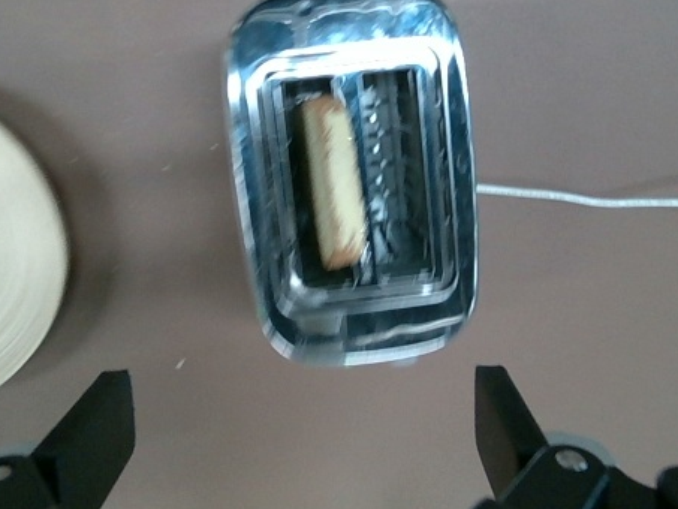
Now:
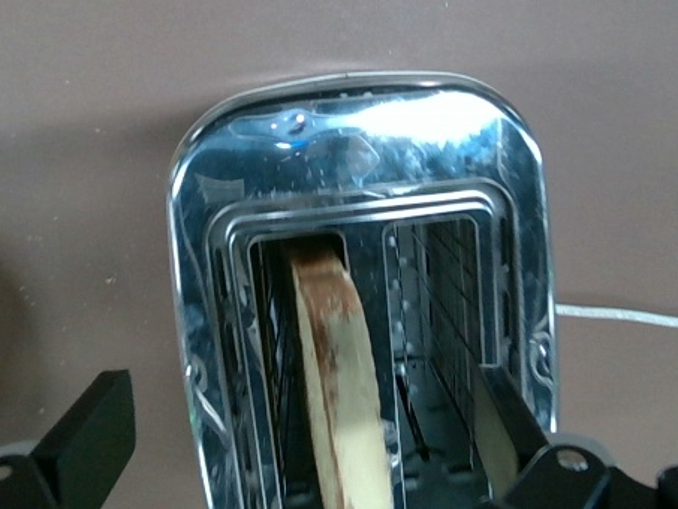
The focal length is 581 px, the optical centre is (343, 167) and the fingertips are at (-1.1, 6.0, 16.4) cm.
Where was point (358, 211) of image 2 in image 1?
[344, 63]
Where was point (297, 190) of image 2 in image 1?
[306, 47]
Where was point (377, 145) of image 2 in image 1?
[356, 20]
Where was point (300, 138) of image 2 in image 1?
[308, 16]
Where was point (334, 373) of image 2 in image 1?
[329, 141]
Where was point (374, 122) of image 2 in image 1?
[354, 5]
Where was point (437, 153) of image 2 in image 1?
[392, 26]
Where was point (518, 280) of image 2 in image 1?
[446, 110]
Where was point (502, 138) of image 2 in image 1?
[432, 17]
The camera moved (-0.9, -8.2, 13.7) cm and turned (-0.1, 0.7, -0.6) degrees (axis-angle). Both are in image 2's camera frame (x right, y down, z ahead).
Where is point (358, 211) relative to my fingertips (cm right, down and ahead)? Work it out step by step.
Match in image 1: (344, 63)
Lens distortion: small
With the camera's turn undone = (344, 63) rotated by (0.1, -0.7, 0.6) degrees = (338, 62)
Parallax in y = 62 − 211 = -149 px
Pixels from centre = 62 − 167 = -105 px
Depth = (focal length × move down − pixels from centre × move ahead) ÷ parallax = (581 × (-8.2) − (-105) × 13.7) ÷ (-149) = (-4764.2 − (-1438.5)) ÷ (-149) = -3325.7 ÷ (-149) = 22.3 cm
Right of the camera = (x − centre x) × depth ÷ focal length = (358 − 343) × 22.3 ÷ 581 = 0.6 cm
Down from the camera = (y − centre y) × depth ÷ focal length = (211 − 167) × 22.3 ÷ 581 = 1.7 cm
Offset = (right, down, depth) − fingertips = (0.6, 1.7, 22.3) − (-1.1, 6.0, 16.4) = (1.7, -4.3, 5.9) cm
Between the fingers? no
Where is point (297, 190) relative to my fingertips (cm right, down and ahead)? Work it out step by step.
Match in image 1: (306, 47)
Lens distortion: small
With the camera's turn undone = (306, 47) rotated by (0.1, -0.7, 0.6) degrees = (300, 45)
Parallax in y = 45 − 190 = -145 px
Pixels from centre = 45 − 167 = -122 px
Depth = (focal length × move down − pixels from centre × move ahead) ÷ parallax = (581 × (-8.2) − (-122) × 13.7) ÷ (-145) = (-4764.2 − (-1671.4)) ÷ (-145) = -3092.8 ÷ (-145) = 21.3 cm
Right of the camera = (x − centre x) × depth ÷ focal length = (297 − 343) × 21.3 ÷ 581 = -1.7 cm
Down from the camera = (y − centre y) × depth ÷ focal length = (190 − 167) × 21.3 ÷ 581 = 0.8 cm
Offset = (right, down, depth) − fingertips = (-1.7, 0.8, 21.3) − (-1.1, 6.0, 16.4) = (-0.6, -5.2, 4.9) cm
Between the fingers? no
